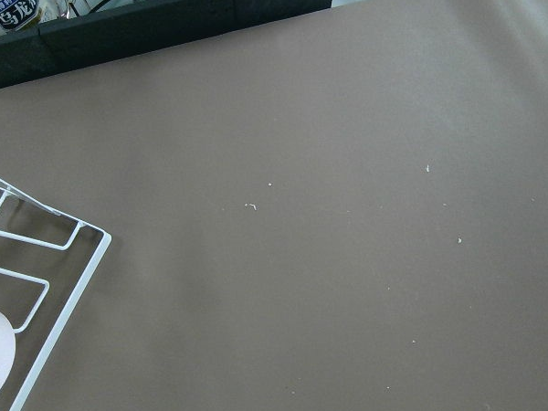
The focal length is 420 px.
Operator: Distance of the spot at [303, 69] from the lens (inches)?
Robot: 16.8 inches
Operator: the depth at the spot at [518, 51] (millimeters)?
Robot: 432 millimeters
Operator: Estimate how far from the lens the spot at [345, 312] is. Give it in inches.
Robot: 13.8 inches
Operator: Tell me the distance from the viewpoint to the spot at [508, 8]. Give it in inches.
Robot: 17.7 inches
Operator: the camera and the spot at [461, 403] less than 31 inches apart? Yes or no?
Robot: yes
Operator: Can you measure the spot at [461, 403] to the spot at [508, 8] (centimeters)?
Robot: 39.7 centimeters
